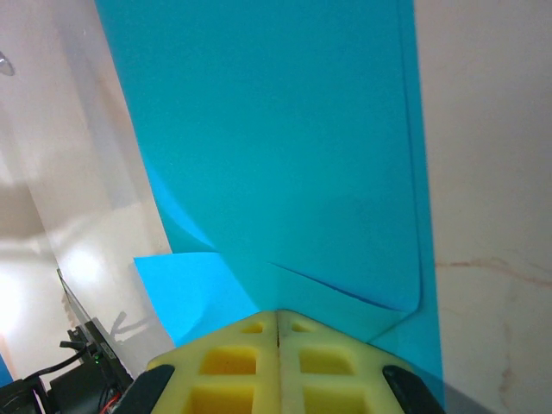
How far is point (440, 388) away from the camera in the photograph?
0.06 metres

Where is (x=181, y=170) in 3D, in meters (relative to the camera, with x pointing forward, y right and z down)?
(0.108, -0.030, -0.012)

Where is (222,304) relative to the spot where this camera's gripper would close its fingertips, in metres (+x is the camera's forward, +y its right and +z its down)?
(0.018, -0.018, -0.001)

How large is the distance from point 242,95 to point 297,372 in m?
0.06

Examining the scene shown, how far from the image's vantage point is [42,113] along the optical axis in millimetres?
273

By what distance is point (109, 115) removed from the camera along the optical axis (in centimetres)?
14.8

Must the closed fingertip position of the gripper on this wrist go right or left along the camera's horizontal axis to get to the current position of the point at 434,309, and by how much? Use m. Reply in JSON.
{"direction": "right", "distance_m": 0.026}

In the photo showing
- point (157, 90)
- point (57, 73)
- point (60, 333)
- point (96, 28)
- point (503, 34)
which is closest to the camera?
point (503, 34)

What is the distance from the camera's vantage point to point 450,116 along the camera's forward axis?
0.04 metres

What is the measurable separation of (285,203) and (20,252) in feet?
2.26

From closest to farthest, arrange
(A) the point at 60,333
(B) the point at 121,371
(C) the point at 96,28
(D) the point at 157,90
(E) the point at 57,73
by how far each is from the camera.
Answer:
(D) the point at 157,90 < (C) the point at 96,28 < (E) the point at 57,73 < (B) the point at 121,371 < (A) the point at 60,333

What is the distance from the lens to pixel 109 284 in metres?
0.29

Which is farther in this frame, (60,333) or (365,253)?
(60,333)

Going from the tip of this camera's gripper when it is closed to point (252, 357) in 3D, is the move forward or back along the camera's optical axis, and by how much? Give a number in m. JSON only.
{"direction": "back", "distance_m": 0.022}

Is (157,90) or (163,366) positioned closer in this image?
(163,366)

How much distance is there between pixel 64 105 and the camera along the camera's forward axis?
0.21 m

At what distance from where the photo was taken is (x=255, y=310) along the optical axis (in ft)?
0.34

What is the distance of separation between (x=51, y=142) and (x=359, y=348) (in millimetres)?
308

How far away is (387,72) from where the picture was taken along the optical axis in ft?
0.16

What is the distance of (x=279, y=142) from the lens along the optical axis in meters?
0.07

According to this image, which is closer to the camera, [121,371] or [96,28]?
[96,28]

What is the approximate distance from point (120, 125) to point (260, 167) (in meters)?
0.09

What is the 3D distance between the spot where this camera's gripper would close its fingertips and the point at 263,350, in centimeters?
2.5

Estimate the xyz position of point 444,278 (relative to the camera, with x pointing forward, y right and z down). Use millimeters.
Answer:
(54, 27, 11)

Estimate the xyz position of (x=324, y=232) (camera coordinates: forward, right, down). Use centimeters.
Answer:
(7.0, 1.0, 0.5)

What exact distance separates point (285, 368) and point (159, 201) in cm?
8.6

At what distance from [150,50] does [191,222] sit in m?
0.05
